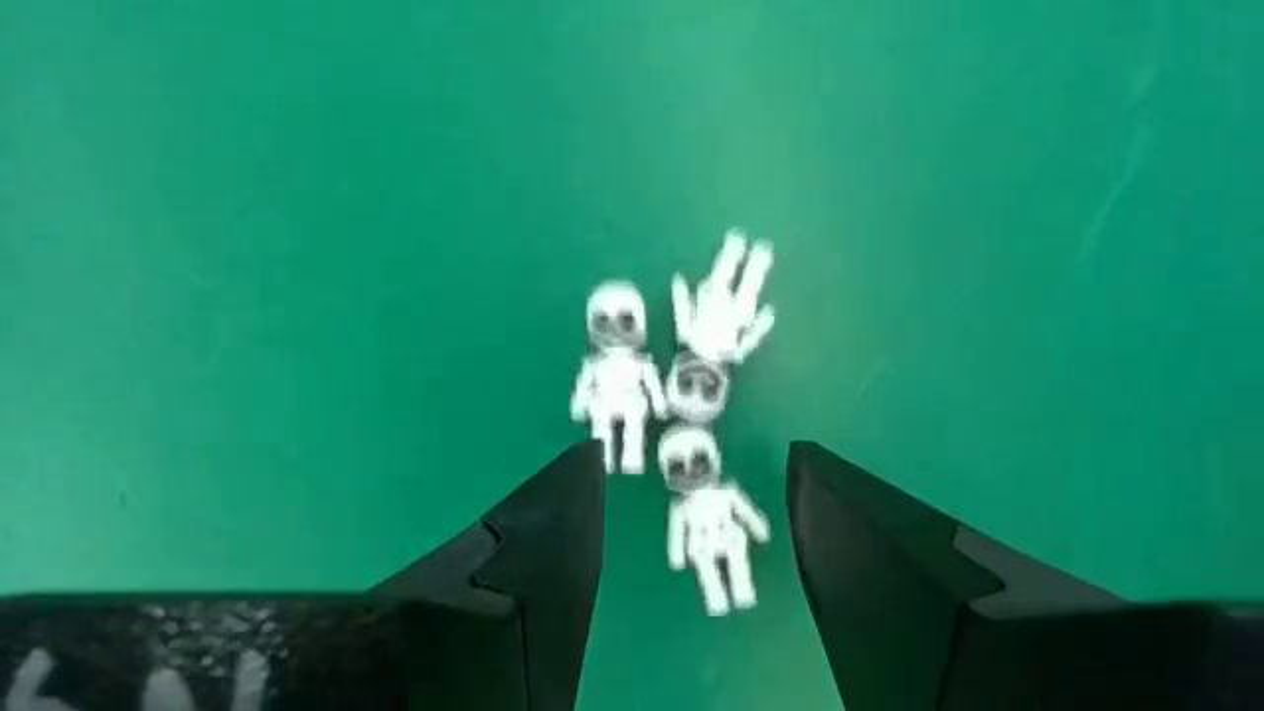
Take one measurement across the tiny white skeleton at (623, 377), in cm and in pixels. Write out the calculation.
Actual size ≈ 1.5 cm
Edge pixels: (579, 377), (658, 377)
Size in pixels = 658 − 579 = 79 px
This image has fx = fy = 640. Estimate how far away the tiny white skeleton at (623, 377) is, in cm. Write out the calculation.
Depth = focal length × actual size / size in pixels = 640 × 1.5 / 79 = 12.2 cm
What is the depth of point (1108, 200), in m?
0.13
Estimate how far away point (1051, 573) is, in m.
0.06
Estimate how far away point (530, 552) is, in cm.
6.8
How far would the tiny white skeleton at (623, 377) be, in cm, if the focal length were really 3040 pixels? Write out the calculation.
Depth = focal length × actual size / size in pixels = 3040 × 1.5 / 79 = 57.7 cm
